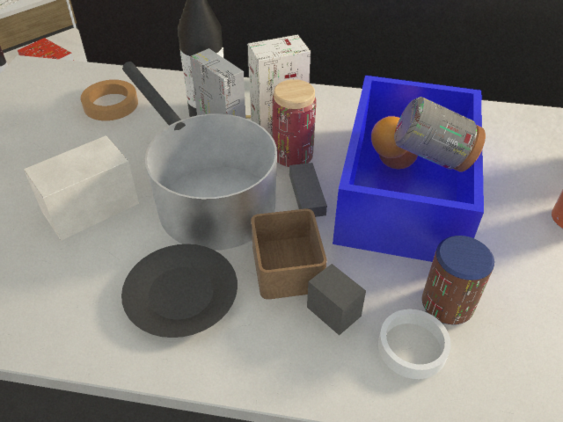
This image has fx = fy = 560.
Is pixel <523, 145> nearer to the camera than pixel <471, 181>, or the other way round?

Pixel <471, 181>.

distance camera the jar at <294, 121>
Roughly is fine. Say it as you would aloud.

Nine hundred thirty millimetres.

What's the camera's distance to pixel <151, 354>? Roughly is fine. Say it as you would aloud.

Seven hundred forty-eight millimetres.

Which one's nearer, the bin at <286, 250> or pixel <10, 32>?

The bin at <286, 250>.

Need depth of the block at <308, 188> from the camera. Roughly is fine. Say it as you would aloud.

Nine hundred thirty-nine millimetres.

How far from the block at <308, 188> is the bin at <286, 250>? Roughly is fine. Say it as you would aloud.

One hundred twenty-four millimetres.

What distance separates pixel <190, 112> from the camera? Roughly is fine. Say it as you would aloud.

One thousand eighty-eight millimetres.

